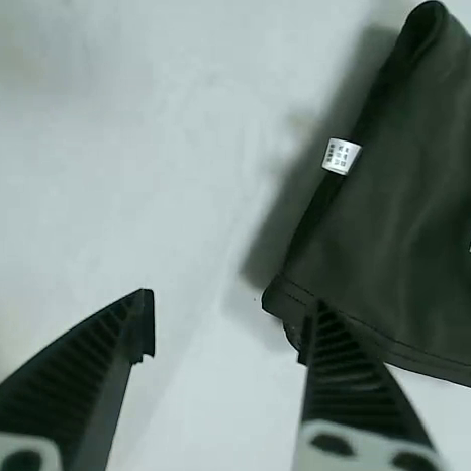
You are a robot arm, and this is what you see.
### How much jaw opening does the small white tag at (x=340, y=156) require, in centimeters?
1.4

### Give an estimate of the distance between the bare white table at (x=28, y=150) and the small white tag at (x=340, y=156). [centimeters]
14.6

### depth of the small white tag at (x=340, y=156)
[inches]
8.3

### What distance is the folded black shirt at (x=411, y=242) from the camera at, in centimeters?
23.8

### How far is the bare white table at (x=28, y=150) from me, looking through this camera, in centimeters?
21.8

